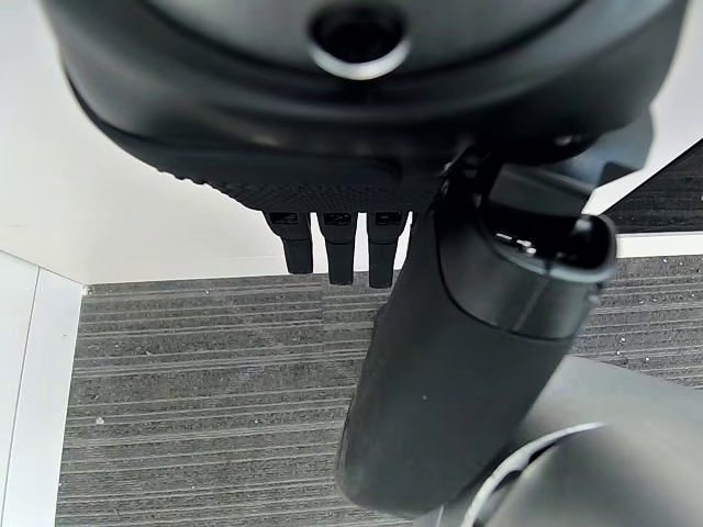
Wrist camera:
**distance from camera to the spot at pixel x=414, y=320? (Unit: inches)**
2.6 in

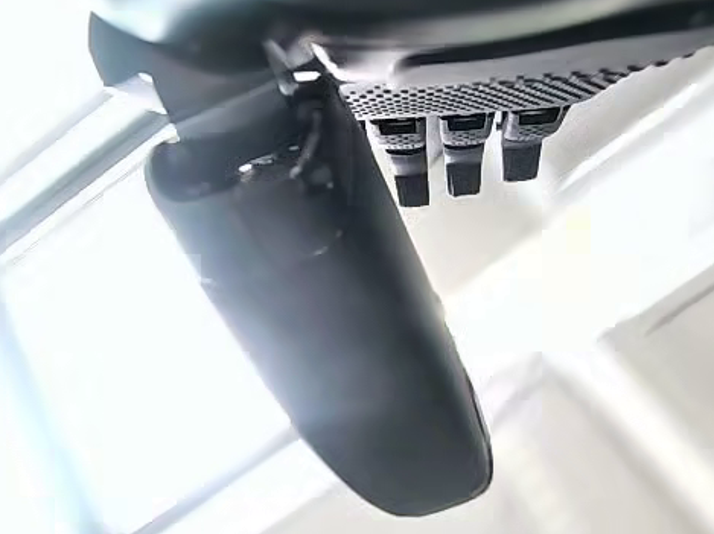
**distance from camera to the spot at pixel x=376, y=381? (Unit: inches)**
2.8 in

